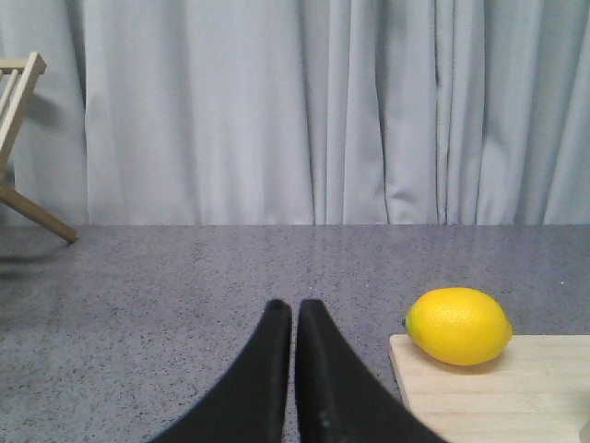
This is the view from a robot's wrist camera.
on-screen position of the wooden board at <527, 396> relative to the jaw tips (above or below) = below
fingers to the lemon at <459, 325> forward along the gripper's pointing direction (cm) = 22.5
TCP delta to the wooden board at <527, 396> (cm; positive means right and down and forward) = [19.3, 20.8, 19.7]
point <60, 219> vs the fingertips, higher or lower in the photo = higher
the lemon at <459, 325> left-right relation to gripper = right
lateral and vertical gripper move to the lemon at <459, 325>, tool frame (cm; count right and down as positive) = [14.1, 15.9]
